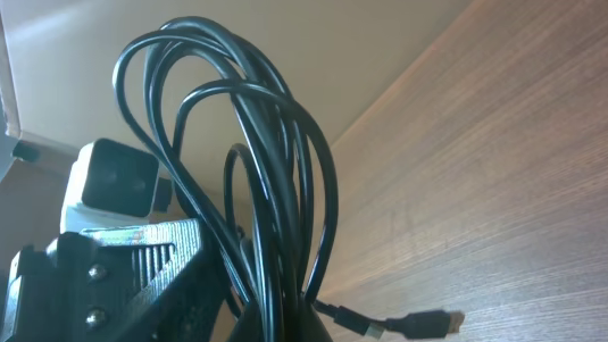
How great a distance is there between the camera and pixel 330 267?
711mm

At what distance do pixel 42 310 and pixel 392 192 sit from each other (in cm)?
53.0

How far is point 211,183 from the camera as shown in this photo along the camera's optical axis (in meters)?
1.107

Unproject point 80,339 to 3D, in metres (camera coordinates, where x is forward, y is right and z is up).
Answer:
(0.137, -0.088, -0.066)

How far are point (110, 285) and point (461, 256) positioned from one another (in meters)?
0.397

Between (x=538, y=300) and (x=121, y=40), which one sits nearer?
(x=538, y=300)

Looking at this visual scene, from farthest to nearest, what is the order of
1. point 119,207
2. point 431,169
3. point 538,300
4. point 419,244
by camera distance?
point 431,169 > point 419,244 > point 538,300 > point 119,207

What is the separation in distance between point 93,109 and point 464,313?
905mm

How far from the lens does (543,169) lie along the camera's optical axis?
0.386m

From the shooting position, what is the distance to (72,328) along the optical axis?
0.141 meters

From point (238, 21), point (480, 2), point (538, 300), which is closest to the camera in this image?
point (538, 300)

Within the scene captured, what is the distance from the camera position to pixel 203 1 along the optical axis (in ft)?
2.124

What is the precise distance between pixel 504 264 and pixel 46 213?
1.037 metres

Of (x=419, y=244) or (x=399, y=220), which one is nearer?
(x=419, y=244)

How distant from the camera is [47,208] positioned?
3.057 feet

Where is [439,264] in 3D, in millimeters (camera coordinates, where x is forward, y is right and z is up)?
(465, 168, -116)

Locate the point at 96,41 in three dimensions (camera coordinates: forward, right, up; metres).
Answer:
(0.729, -0.424, 0.264)

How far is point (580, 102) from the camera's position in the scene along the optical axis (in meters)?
0.377

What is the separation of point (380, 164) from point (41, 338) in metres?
0.596

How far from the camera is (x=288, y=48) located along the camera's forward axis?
714 mm

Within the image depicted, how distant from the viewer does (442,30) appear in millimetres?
649

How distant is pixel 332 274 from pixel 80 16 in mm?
689

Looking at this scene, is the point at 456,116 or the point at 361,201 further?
the point at 361,201
